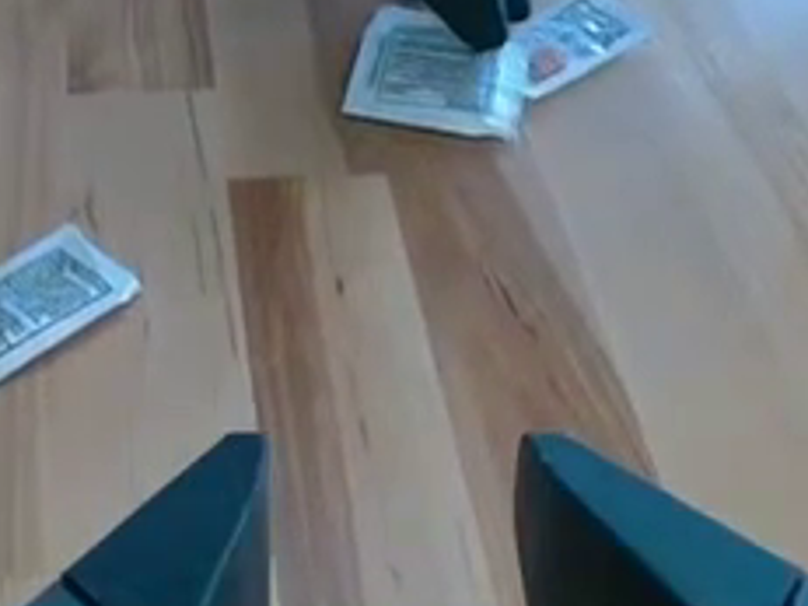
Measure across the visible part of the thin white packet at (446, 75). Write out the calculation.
Real span ~ 5.1 cm
Opposite edges: (359, 58), (524, 91)
Span in pixels = sqrt((524 - 359)**2 + (91 - 58)**2) = 168 px
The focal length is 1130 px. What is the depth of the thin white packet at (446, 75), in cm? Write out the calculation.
Distance from the camera = focal length * real span / span in pixels = 1130 * 5.1 / 168 = 34.3 cm
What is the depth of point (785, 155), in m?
0.331
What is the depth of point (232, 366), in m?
0.269
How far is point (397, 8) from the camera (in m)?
0.367
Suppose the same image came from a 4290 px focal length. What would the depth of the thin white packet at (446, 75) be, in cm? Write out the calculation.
Distance from the camera = focal length * real span / span in pixels = 4290 * 5.1 / 168 = 130.2 cm
